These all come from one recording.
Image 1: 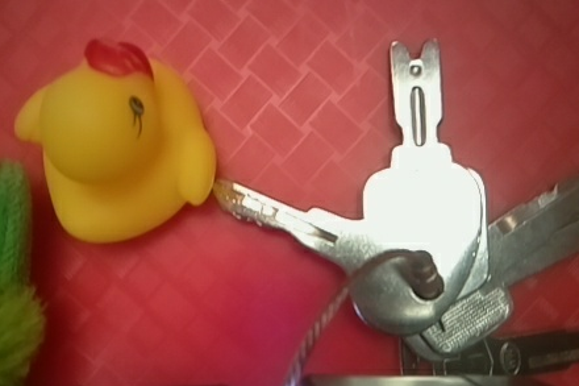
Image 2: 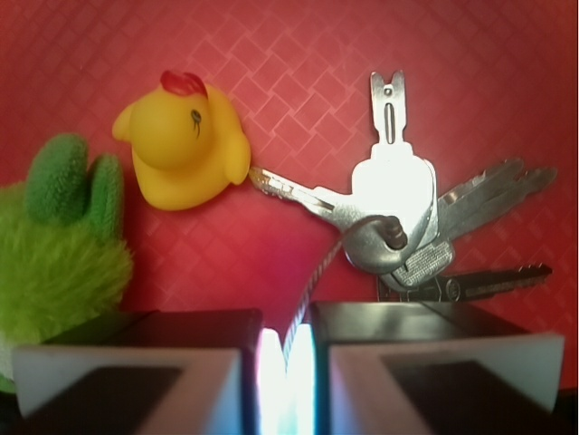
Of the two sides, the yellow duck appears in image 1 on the left.
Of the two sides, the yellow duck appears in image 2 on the left.
